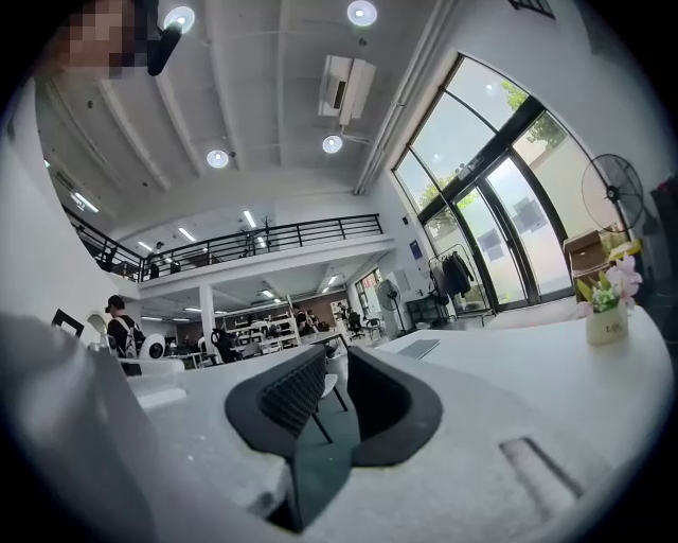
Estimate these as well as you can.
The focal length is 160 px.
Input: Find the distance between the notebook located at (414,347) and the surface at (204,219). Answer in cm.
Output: Roughly 715.5 centimetres.
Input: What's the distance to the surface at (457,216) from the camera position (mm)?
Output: Its depth is about 2771 millimetres.
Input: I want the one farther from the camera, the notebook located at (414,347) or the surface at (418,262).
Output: It would be the surface at (418,262).
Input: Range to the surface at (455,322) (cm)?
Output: Roughly 287.1 centimetres.
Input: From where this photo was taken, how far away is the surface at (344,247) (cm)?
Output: 426.9 centimetres from the camera.
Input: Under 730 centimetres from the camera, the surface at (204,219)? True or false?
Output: True.
